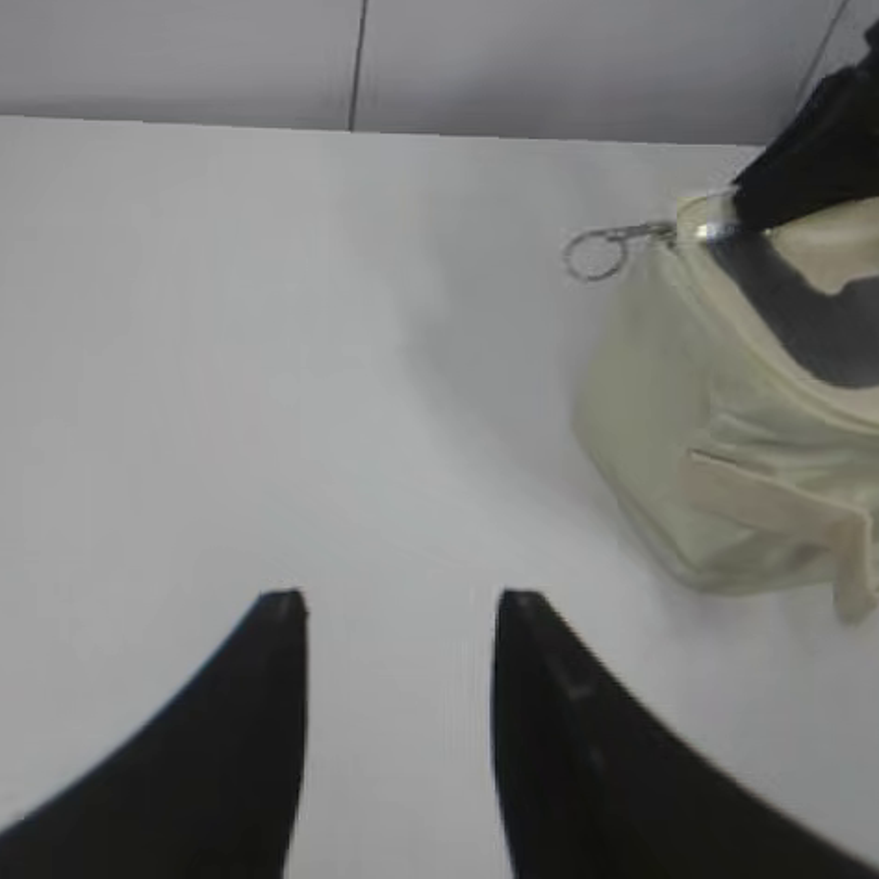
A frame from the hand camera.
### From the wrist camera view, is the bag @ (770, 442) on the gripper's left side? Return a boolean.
False

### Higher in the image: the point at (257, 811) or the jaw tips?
The jaw tips

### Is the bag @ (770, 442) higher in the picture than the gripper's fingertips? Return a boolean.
True

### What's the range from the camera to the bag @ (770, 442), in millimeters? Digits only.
365

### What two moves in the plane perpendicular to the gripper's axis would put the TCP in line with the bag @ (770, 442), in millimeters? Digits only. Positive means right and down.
[151, 69]

